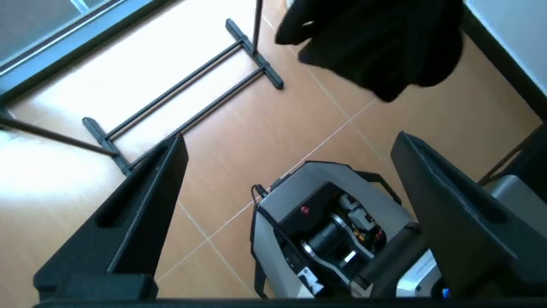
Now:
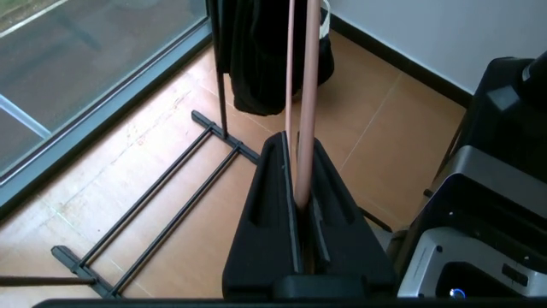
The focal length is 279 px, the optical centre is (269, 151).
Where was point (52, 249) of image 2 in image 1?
[83, 119]
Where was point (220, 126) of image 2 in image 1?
[251, 41]
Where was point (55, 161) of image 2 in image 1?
[91, 38]
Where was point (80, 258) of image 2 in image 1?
[106, 133]
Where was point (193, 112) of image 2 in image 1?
[228, 21]
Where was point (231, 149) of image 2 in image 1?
[256, 67]
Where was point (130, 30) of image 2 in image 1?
out of view
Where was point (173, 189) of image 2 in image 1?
[195, 92]
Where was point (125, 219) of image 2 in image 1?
[147, 109]
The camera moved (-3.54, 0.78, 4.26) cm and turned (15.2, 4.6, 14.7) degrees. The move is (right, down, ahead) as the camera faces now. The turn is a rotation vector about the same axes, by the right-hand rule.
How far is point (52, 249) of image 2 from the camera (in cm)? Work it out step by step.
Same point in image 1: (83, 119)
Lens distortion: small
With the camera's turn undone = (83, 119) rotated by (-15.2, -4.6, -14.7) degrees = (50, 249)
Disparity in x = 50 - 52 = -2 px, too small to triangulate
Estimated depth ≈ 109.0 cm
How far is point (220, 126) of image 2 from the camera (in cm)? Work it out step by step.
Same point in image 1: (251, 41)
Lens distortion: small
With the camera's turn undone = (251, 41) rotated by (-15.2, -4.6, -14.7) degrees = (213, 129)
Disparity in x = 213 - 220 = -7 px, too small to triangulate
Estimated depth ≈ 141.9 cm
